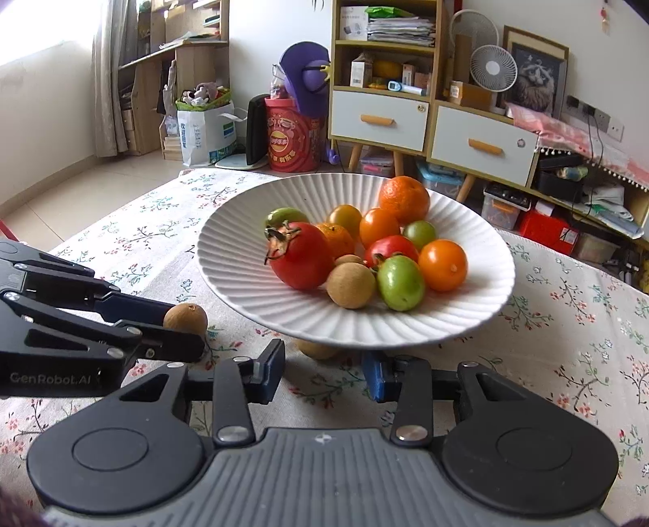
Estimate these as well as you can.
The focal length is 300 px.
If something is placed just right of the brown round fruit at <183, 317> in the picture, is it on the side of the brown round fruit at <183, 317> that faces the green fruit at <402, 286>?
yes
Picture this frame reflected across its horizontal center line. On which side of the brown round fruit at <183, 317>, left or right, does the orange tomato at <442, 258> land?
right
